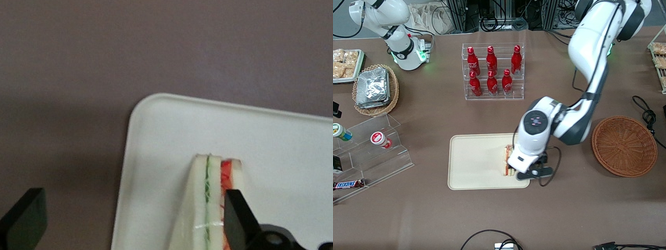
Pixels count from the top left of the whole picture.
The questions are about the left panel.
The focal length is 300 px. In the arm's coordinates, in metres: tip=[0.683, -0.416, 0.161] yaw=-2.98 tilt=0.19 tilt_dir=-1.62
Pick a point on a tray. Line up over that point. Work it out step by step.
Tray: at (314, 171)
Spot straight below the gripper: (142, 149)
Offset right in the picture: about 0.184 m
Offset up in the picture: about -0.028 m
Picture right, in the arm's axes = (cos(yaw), sin(yaw)) = (cos(-2.98), sin(-2.98)) = (-0.987, -0.161)
Picture up, in the arm's axes = (-sin(yaw), cos(yaw)) = (0.161, -0.987)
Move = offset right * picture right + offset up * picture up = 0.184 * (-0.987, -0.161) + (-0.028) * (0.161, -0.987) = (-0.186, -0.002) m
New position = tip + move = (0.683, -0.416) + (-0.186, -0.002) = (0.497, -0.418) m
Distance to move = sqrt((-0.186)^2 + (-0.002)^2) = 0.186 m
Lined up already (within 0.02 m)? 0.186 >= 0.02, so no
